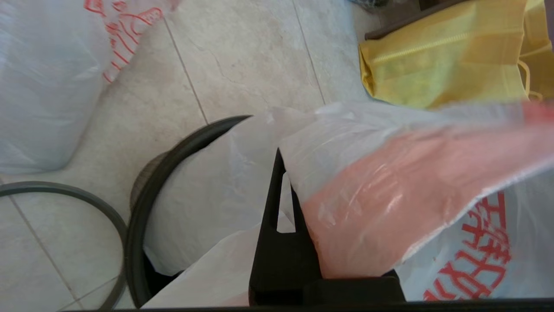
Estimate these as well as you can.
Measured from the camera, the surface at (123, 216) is 474 mm away.
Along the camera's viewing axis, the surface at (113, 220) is 463 mm out.
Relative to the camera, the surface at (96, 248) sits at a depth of 454 mm.
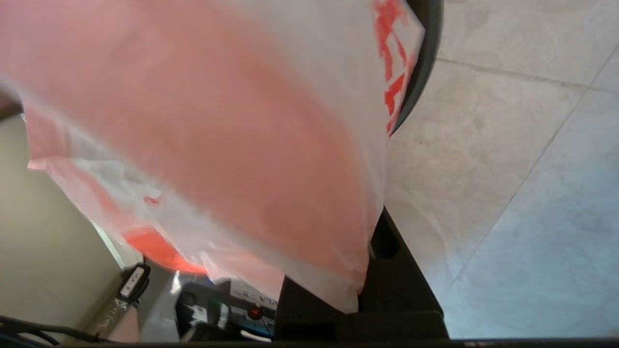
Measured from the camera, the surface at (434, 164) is 593 mm away.
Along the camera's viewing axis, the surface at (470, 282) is 730 mm out.
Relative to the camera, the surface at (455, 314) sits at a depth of 774 mm.
